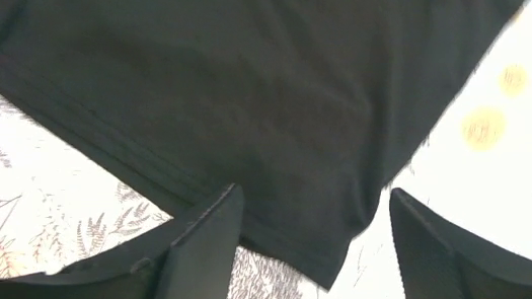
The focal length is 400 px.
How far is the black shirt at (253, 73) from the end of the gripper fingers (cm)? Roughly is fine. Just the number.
12

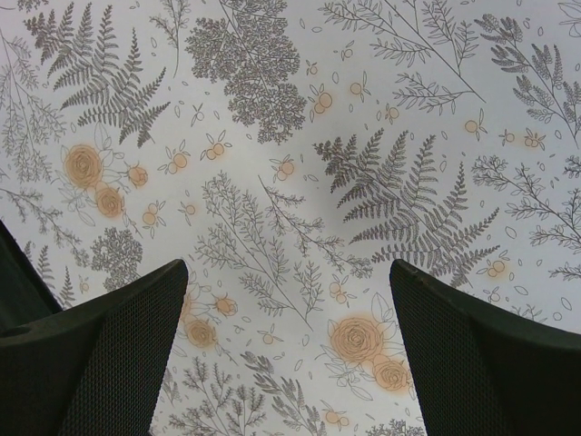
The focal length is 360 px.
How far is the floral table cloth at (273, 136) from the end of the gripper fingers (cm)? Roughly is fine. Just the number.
16

